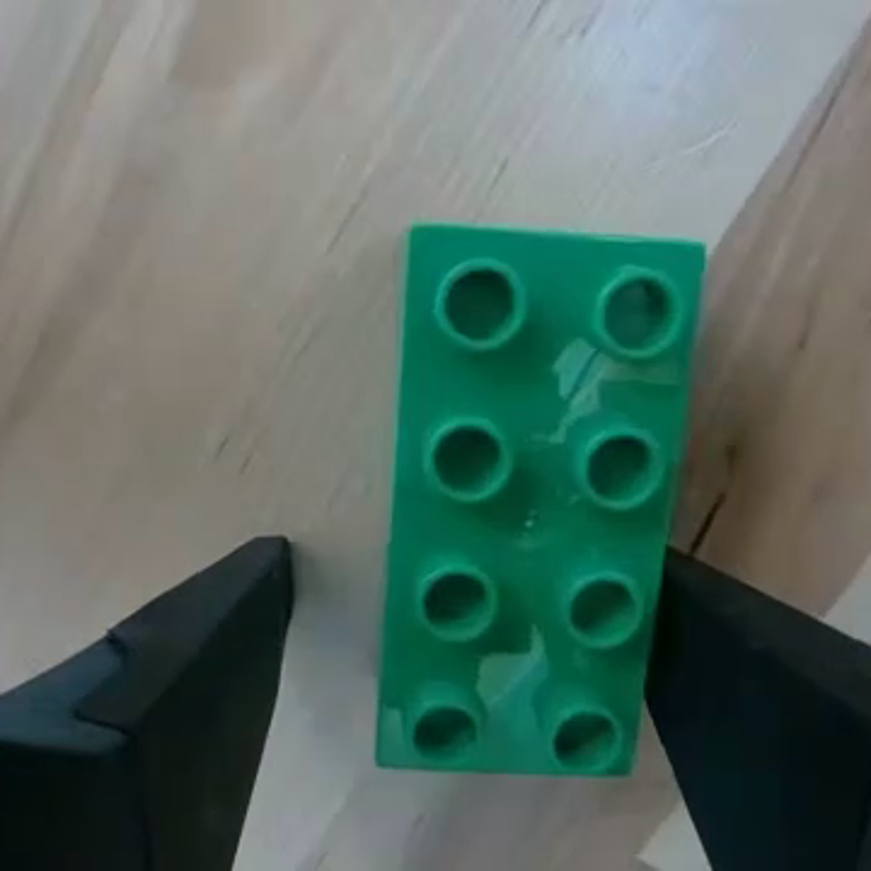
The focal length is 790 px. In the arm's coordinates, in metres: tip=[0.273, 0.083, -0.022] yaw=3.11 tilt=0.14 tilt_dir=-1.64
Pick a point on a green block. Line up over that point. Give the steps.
Green block: pixel (548, 533)
Going straight down, the gripper lands at: (470, 579)
Offset right in the picture ≈ 0.006 m
Offset up in the picture ≈ 0.015 m
Picture right, in the arm's axes = (cos(yaw), sin(yaw)) = (cos(3.11), sin(3.11)) = (-1.000, 0.032)
Picture up, in the arm's axes = (-sin(yaw), cos(yaw)) = (-0.032, -1.000)
Move = offset right × picture right + offset up × picture up = 0.006 × (-1.000, 0.032) + 0.015 × (-0.032, -1.000) = (-0.006, -0.015) m
Goal = tip + move = (0.273, 0.083) + (-0.006, -0.015) = (0.267, 0.068) m
Distance to move = √((-0.006)² + (-0.015)²) = 0.016 m
Lined up already (within 0.02 m)? 0.016 < 0.02, so yes
